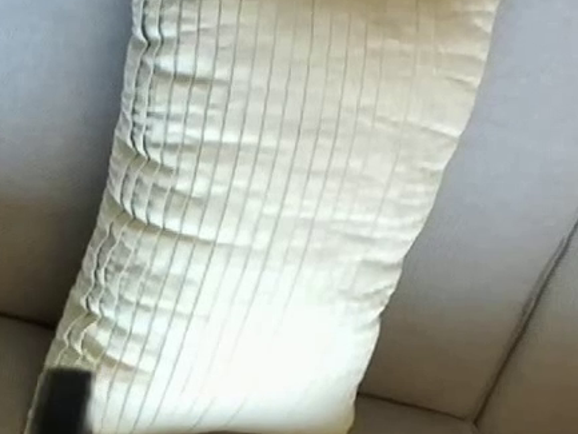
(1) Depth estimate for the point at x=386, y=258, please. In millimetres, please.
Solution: 736
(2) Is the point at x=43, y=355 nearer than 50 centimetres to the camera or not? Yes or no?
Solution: no
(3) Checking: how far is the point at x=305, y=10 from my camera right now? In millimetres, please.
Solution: 670
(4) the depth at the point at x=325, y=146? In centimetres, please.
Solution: 68.9
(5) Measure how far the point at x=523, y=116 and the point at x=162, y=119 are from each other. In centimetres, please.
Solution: 31.9
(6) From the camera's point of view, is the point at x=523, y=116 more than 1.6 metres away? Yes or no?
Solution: no
